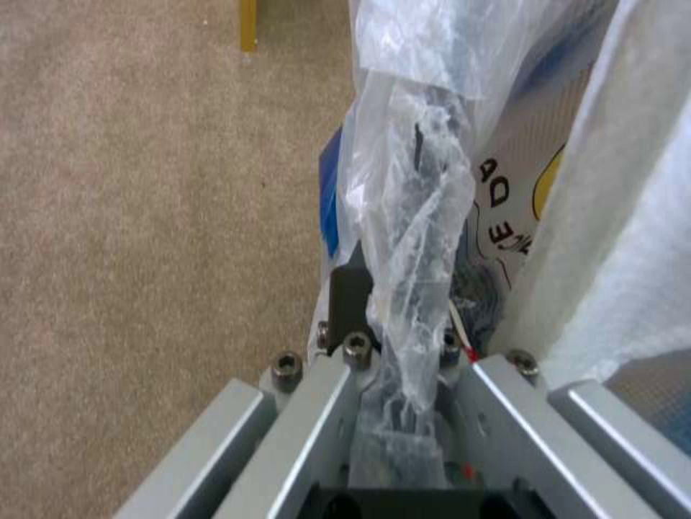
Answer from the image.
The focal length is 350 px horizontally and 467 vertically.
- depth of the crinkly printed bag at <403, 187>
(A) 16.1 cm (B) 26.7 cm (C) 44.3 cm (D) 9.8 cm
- (D)
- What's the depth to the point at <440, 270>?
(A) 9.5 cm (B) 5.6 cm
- (A)
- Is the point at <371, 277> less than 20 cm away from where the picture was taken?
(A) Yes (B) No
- (A)
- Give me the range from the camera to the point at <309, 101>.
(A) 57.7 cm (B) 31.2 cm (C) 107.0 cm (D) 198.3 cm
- (A)
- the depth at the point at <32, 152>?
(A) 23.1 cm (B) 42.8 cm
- (B)
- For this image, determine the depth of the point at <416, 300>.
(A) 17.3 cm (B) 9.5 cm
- (B)
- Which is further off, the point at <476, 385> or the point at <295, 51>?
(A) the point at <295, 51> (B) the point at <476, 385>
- (A)
